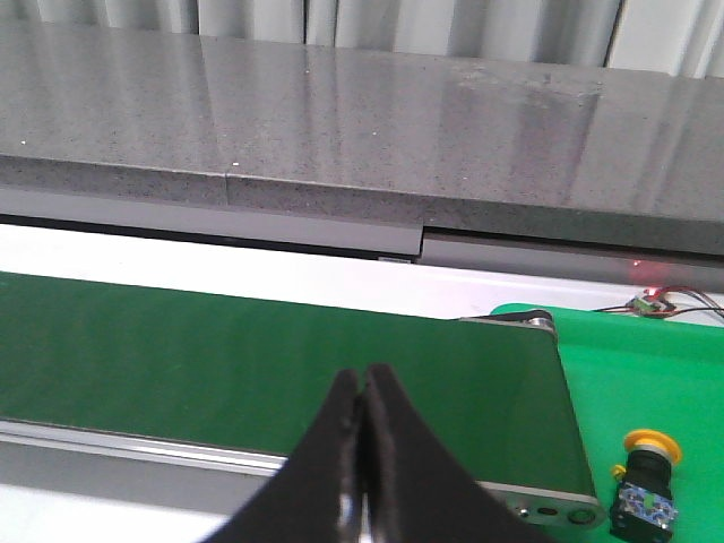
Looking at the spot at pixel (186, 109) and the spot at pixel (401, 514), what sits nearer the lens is the spot at pixel (401, 514).
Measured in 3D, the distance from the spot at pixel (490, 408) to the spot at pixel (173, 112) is 0.58m.
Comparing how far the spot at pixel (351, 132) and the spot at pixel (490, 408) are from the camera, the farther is the spot at pixel (351, 132).
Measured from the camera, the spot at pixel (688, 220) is 0.57m away.
